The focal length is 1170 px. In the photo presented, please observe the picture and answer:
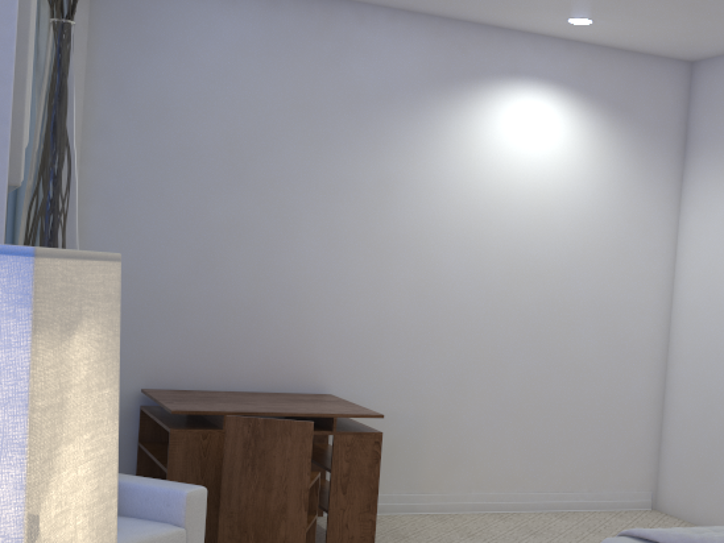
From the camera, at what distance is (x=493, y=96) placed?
5.98m

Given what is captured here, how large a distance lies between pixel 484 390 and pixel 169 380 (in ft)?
5.28

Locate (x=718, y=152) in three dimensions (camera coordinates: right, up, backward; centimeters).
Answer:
(189, 64, -608)

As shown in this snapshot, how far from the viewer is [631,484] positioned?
6.32 m

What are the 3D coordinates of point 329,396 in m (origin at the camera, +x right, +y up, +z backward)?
(-0.16, -0.60, -5.62)

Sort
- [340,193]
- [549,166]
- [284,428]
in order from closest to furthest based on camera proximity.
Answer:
1. [284,428]
2. [340,193]
3. [549,166]

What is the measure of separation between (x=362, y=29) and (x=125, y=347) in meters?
1.88

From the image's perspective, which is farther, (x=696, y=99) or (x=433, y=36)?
(x=696, y=99)

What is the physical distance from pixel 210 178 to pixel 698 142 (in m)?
2.65

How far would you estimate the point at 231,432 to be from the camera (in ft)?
15.0

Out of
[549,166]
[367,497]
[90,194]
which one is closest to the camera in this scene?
[367,497]

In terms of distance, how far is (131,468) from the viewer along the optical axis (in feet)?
17.8

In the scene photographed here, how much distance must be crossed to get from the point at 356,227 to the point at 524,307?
1011 mm

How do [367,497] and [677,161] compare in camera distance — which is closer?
[367,497]

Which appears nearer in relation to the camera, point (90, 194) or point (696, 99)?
point (90, 194)

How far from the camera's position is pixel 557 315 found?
6.13 metres

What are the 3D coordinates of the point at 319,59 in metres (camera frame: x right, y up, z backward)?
(-0.20, 1.01, -5.67)

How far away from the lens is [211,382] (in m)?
5.53

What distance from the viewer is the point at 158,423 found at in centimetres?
495

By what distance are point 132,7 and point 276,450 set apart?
215 cm

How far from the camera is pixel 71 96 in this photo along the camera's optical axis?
1466 millimetres

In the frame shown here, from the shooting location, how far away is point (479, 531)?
5543 millimetres

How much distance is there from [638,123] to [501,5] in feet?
3.99
